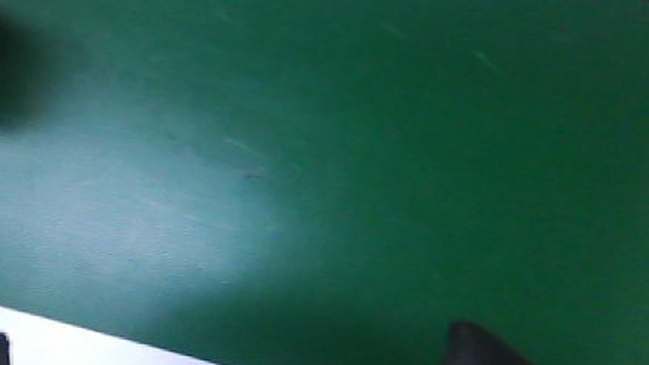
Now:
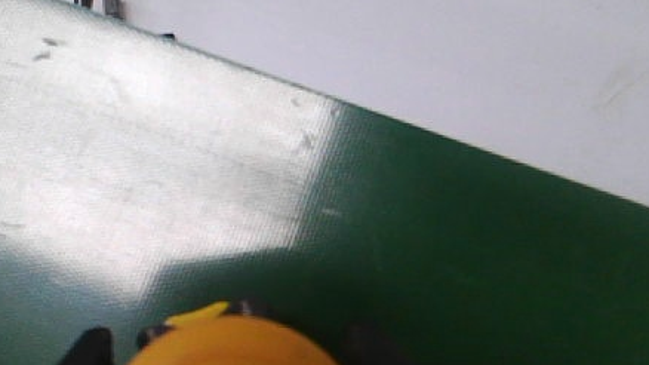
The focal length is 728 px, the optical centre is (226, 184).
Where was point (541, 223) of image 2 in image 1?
out of view
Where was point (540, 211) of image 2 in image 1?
out of view
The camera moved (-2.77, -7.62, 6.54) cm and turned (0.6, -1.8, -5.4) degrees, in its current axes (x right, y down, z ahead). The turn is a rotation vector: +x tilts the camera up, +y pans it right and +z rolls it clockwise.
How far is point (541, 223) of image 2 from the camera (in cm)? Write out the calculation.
In image 1: out of view, so can't triangulate
Depth: about 17.4 cm
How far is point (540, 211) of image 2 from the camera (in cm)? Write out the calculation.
In image 1: out of view, so can't triangulate
Depth: about 17.5 cm
